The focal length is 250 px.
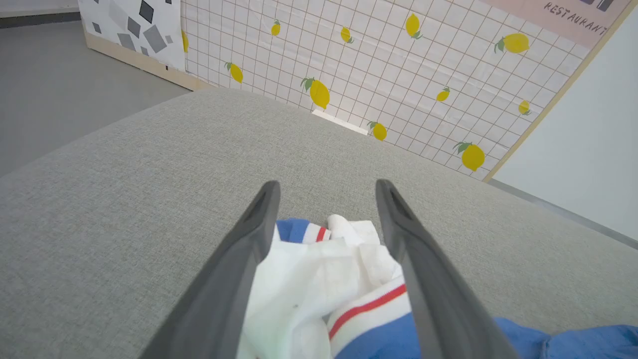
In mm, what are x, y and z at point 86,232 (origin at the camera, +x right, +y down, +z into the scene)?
(-165, 44, 164)

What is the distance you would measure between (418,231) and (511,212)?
0.347 metres

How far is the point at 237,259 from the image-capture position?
0.227ft

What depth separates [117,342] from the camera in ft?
0.407

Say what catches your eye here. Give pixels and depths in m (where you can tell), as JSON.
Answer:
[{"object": "grey floor", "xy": [49, 75]}, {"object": "gridded wall panel", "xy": [398, 75], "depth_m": 0.776}]

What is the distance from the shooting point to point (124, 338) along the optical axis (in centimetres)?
12.6

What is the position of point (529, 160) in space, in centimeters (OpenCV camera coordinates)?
(85.8, -3.9, 96.7)

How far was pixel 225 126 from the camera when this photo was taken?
1.002 feet

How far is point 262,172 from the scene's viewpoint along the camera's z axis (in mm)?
252

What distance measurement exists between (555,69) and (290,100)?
818 mm

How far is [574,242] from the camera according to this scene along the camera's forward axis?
0.317 m

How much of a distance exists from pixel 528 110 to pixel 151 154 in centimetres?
95.6

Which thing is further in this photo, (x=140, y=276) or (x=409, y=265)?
(x=140, y=276)

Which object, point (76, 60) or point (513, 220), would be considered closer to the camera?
point (513, 220)

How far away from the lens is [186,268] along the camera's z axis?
16.1 cm

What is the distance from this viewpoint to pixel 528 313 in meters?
0.203

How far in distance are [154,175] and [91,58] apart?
1.320 metres

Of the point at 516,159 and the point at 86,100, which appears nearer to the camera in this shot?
the point at 86,100
